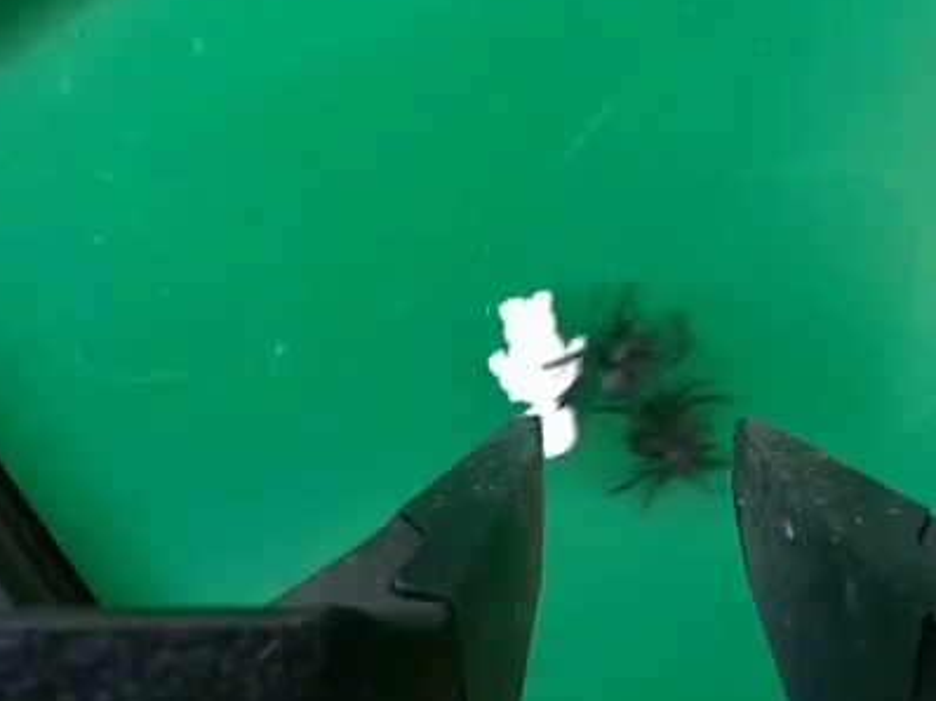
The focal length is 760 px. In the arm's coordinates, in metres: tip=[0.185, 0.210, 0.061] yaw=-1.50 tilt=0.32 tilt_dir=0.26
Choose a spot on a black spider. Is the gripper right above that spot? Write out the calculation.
Black spider: at (671, 443)
Spot straight below the gripper: (634, 390)
Offset right in the image: about 0.009 m
Offset up in the image: about -0.013 m
Image right, in the arm's axes = (cos(yaw), sin(yaw)) = (cos(-1.50), sin(-1.50)) = (0.071, -0.997)
Image up, in the arm's axes = (-sin(yaw), cos(yaw)) = (0.997, 0.071)
Move = offset right * image right + offset up * image up = 0.009 * (0.071, -0.997) + (-0.013) * (0.997, 0.071) = (-0.012, -0.010) m
Target = tip + move = (0.185, 0.210) + (-0.012, -0.010) = (0.173, 0.200) m
Length of the move = sqrt((-0.012)^2 + (-0.010)^2) = 0.016 m
Lined up (within 0.02 m)? 0.016 < 0.02, so yes
